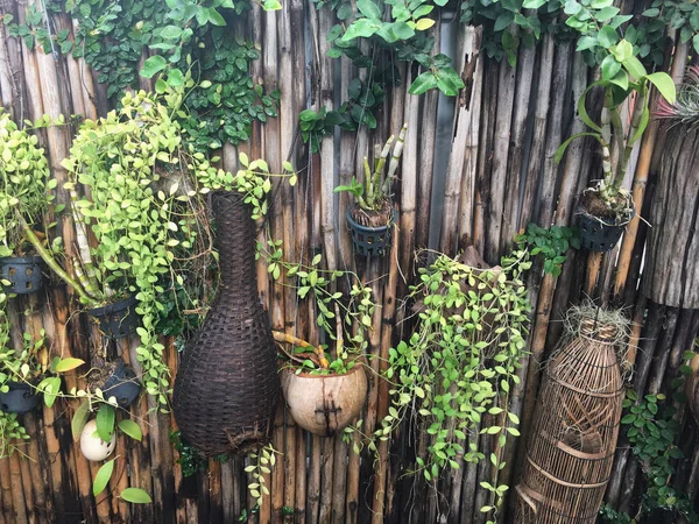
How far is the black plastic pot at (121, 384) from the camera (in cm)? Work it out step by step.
Opposite edges: (127, 365), (105, 399)
Physical size ≈ 16.6 cm
Size in the image = √((127 − 105)² + (399 − 365)²) = 40 px
Focal length ≈ 610 px
Depth = focal length × physical size ÷ size in the image = 610 × 16.6 ÷ 40 = 253.2 cm
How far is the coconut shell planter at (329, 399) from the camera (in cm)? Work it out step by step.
Opposite edges: (282, 392), (367, 392)
Physical size ≈ 31.8 cm
Size in the image = 367 − 282 = 85 px
Depth = focal length × physical size ÷ size in the image = 610 × 31.8 ÷ 85 = 228.2 cm
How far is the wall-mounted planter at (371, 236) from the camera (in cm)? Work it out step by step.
Opposite edges: (346, 218), (397, 218)
Physical size ≈ 18.3 cm
Size in the image = 397 − 346 = 51 px
Depth = focal length × physical size ÷ size in the image = 610 × 18.3 ÷ 51 = 218.9 cm
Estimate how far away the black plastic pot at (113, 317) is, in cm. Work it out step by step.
Opposite edges: (88, 314), (135, 299)
Physical size ≈ 18.9 cm
Size in the image = √((135 − 88)² + (314 − 299)²) = 49 px
Depth = focal length × physical size ÷ size in the image = 610 × 18.9 ÷ 49 = 235.3 cm
